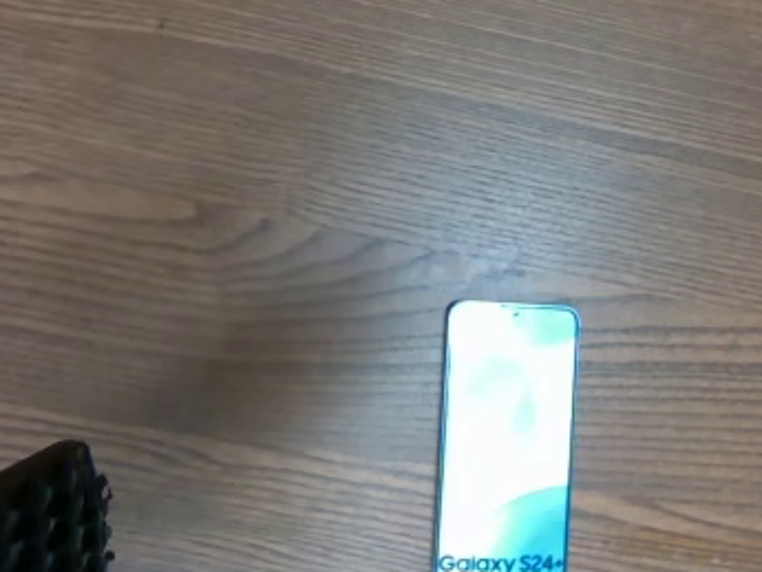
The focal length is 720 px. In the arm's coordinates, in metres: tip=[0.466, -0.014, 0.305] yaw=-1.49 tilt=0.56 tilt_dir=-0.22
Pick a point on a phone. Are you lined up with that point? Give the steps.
Phone: at (513, 341)
Where the gripper would land: (343, 332)
Offset right in the image ≈ 0.094 m
Offset up in the image ≈ -0.005 m
Image right, in the arm's axes = (cos(yaw), sin(yaw)) = (cos(-1.49), sin(-1.49)) = (0.081, -0.997)
Image up, in the arm's axes = (-sin(yaw), cos(yaw)) = (0.997, 0.081)
Move = offset right × image right + offset up × image up = 0.094 × (0.081, -0.997) + (-0.005) × (0.997, 0.081) = (0.003, -0.094) m
New position = tip + move = (0.466, -0.014) + (0.003, -0.094) = (0.469, -0.108) m
Length of the move = √(0.003² + (-0.094)²) = 0.094 m
Lined up (within 0.02 m)? 0.094 ≥ 0.02, so no
